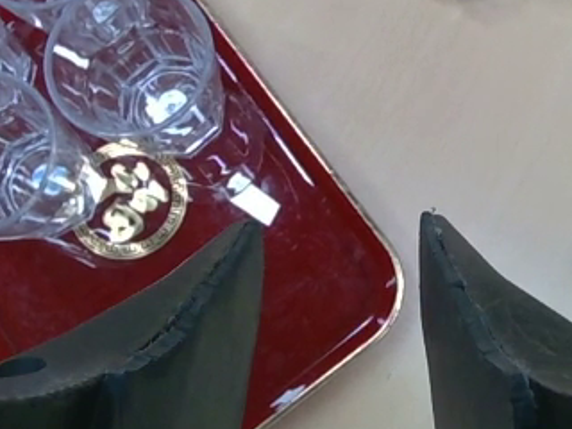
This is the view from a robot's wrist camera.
(1) How far the fingers are from the tray at (317, 254)?
A: 169 mm
B: 112 mm
C: 74 mm
D: 49 mm
Solution: A: 169 mm
